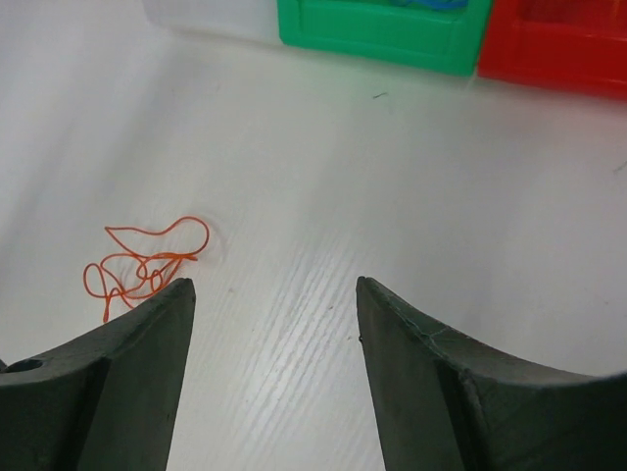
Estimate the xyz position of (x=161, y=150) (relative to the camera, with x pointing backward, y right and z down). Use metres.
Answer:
(-0.324, -0.120, -0.067)

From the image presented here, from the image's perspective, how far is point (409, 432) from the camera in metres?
0.09

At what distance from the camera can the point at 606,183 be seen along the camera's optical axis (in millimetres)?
227

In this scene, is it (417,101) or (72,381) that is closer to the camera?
(72,381)

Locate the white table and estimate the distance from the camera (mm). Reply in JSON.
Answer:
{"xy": [452, 196], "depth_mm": 250}

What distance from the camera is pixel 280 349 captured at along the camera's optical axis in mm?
264

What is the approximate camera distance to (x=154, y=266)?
30.6cm

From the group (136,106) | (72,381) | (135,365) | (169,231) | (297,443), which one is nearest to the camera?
(72,381)

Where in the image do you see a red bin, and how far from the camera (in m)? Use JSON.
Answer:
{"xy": [589, 49], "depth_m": 0.202}

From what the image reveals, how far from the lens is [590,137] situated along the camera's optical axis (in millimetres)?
234

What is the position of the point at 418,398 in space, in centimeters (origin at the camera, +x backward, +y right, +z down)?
(-8.7, 2.1, 3.3)

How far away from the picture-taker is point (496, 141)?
24.8 centimetres

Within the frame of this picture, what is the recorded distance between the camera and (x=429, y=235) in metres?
0.25

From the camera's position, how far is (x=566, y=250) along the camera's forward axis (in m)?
0.23

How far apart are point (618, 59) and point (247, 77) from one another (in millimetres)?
218

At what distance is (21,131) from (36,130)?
2.3cm

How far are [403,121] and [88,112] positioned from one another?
273mm

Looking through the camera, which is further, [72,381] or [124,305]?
[124,305]

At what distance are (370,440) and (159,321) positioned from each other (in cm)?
17.8
